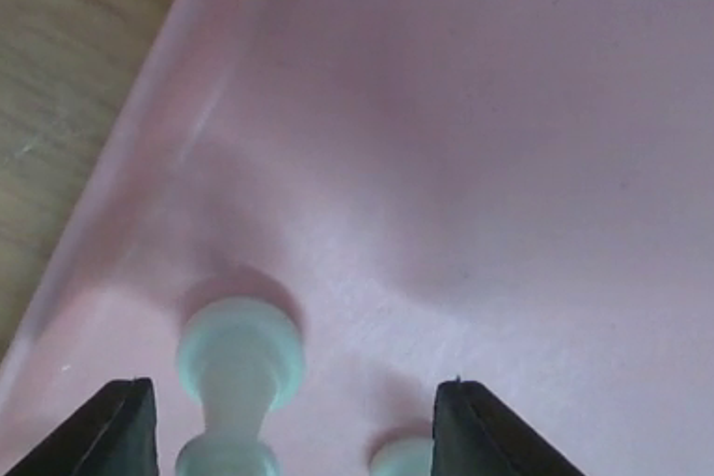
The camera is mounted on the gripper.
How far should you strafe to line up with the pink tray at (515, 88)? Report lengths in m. right 0.028 metres
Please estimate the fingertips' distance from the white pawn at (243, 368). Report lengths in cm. ~1.2 centimetres
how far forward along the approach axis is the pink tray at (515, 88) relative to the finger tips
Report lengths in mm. ~18 millimetres
